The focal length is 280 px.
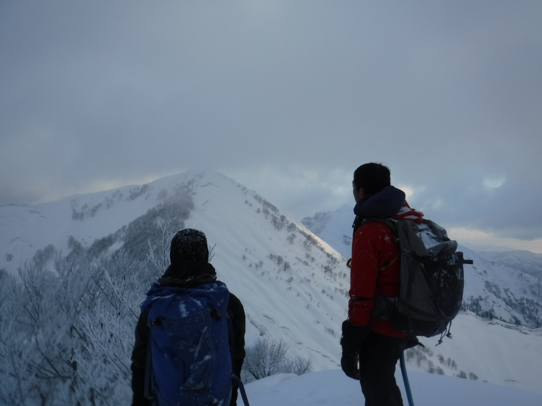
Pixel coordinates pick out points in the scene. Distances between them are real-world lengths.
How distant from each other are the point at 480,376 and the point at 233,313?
27858 mm

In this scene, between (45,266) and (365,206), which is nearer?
(365,206)

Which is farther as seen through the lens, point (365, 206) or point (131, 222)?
point (131, 222)

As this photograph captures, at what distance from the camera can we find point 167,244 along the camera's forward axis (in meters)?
7.28

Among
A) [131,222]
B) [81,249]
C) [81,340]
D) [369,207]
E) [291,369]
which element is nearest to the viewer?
[369,207]

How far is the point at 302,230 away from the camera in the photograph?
37.5 m

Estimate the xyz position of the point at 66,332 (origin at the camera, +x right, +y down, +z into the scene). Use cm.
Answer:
(-545, 344, 745)

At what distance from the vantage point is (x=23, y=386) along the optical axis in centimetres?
670

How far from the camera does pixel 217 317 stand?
1.45 metres

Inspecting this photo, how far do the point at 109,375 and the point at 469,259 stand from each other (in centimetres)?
754

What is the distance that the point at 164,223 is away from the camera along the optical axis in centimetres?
1438

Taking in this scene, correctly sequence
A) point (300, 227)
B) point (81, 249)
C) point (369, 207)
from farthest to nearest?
point (300, 227)
point (81, 249)
point (369, 207)

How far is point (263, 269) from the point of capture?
19750mm

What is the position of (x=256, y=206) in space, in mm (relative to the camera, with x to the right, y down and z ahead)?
(-1897, 532, 37781)

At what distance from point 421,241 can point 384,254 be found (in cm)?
22

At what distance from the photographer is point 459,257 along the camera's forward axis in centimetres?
166

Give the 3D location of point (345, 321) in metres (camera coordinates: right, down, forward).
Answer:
(0.43, 0.68, 1.61)

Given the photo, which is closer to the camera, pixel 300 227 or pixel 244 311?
pixel 244 311

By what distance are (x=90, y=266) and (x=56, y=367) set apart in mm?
3122

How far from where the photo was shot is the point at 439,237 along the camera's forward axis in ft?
5.73

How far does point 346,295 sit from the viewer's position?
22719 millimetres

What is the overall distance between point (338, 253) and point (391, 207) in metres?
38.4

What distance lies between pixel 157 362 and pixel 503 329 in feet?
138
